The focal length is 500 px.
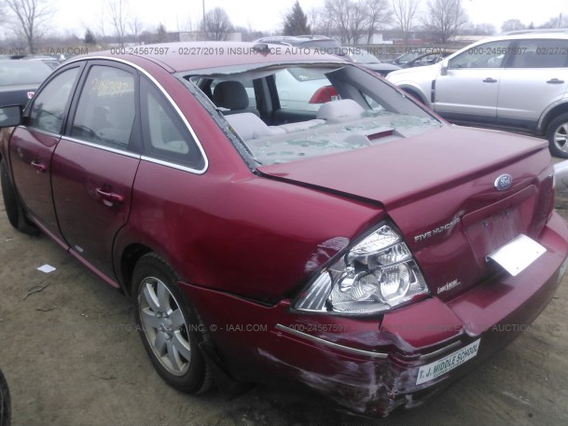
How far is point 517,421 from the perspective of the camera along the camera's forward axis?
226 cm

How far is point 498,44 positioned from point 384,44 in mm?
32341

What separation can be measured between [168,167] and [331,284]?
0.99 metres

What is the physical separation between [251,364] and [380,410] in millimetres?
534

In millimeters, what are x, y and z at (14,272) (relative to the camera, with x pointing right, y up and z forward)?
(-2123, -470, 3903)

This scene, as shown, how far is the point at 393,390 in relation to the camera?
1674 mm

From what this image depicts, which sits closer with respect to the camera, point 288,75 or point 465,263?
point 465,263

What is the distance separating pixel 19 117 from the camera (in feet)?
12.1

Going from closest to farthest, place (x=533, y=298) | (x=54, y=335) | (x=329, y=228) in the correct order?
1. (x=329, y=228)
2. (x=533, y=298)
3. (x=54, y=335)

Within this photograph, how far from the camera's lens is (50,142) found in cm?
324

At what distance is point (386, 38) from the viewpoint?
47.4 meters

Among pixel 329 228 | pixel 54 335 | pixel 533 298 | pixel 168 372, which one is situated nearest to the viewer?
pixel 329 228

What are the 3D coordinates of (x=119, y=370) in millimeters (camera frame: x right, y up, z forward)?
(-896, -861, 2706)

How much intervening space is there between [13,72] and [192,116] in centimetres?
750

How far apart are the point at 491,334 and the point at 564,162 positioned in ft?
13.3

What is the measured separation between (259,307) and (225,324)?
237 mm

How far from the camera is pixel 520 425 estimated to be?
2.24 metres

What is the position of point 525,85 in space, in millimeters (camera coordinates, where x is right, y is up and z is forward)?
(3472, 1836, 7152)

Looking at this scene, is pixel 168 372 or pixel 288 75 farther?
pixel 288 75

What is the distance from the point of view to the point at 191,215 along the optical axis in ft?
6.69

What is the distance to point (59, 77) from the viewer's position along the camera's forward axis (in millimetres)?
3455

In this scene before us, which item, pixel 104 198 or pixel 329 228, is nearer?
pixel 329 228

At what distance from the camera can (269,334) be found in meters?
1.83
